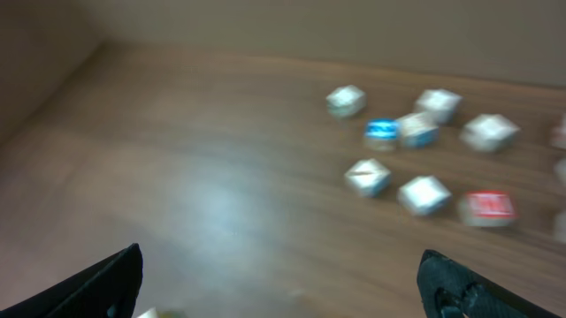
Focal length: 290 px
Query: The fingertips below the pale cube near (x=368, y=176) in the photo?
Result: Yes.
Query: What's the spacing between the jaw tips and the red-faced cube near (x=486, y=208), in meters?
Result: My estimate: 0.304 m.
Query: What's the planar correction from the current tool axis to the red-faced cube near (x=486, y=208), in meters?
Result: It's 0.219 m right and 0.104 m down in the gripper's frame.
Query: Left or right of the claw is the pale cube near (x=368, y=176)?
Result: The pale cube near (x=368, y=176)? right.
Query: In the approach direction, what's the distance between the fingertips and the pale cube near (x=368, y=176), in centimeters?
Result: The pale cube near (x=368, y=176): 24.1 cm.
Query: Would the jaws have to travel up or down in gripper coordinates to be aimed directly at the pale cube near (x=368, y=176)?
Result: For pointing at the pale cube near (x=368, y=176), the required vertical shift in the gripper frame is down.
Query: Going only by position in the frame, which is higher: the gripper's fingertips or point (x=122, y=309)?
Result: In the frame, the gripper's fingertips appear higher than point (x=122, y=309).
